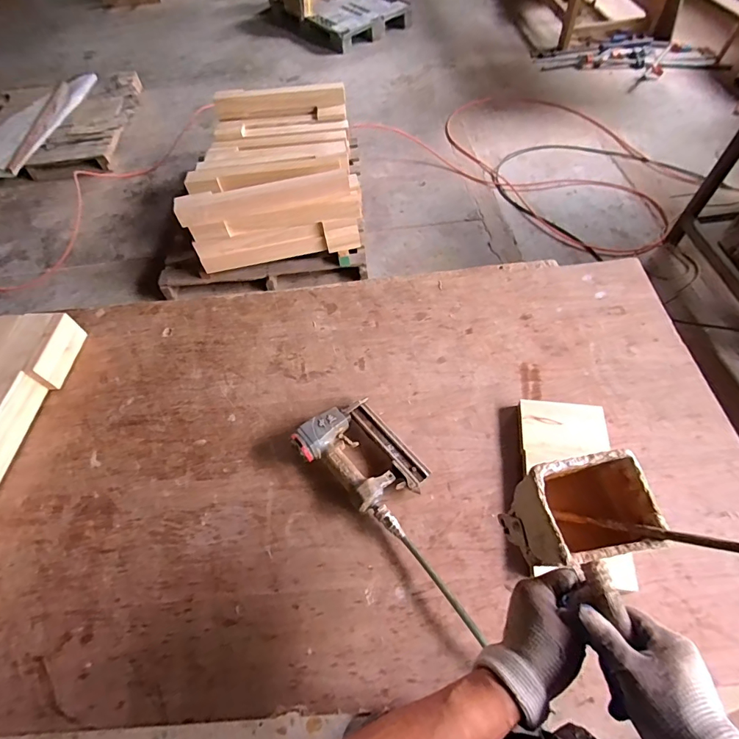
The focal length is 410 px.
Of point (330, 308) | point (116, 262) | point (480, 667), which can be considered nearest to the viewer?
point (480, 667)

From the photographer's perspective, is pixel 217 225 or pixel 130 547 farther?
pixel 217 225

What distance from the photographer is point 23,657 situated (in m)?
0.654

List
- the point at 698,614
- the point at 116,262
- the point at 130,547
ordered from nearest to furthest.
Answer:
the point at 698,614, the point at 130,547, the point at 116,262

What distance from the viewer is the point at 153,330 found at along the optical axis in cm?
99.8

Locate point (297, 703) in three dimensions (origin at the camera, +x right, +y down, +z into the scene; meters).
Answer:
(-0.104, 0.484, 0.601)

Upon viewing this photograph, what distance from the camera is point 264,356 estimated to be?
948 mm

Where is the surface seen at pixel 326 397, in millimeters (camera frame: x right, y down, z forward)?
(-91, 58, 877)

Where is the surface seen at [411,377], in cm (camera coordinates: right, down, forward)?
(9.1, 1.7, 89.6)

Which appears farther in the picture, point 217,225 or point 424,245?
point 424,245

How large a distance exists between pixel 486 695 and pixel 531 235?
252.9 centimetres

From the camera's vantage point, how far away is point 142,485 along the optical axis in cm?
79.8

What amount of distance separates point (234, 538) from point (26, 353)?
608mm

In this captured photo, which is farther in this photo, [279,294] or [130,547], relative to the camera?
[279,294]

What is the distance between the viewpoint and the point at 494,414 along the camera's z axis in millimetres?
842

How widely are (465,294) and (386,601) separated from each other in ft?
2.271

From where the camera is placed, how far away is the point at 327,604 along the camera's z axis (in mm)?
667

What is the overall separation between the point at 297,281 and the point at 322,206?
459 mm

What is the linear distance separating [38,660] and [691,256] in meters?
3.025

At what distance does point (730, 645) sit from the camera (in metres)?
0.609

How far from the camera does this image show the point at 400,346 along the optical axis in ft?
3.093

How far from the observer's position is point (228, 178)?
208.1 cm

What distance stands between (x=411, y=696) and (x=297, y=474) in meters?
0.387
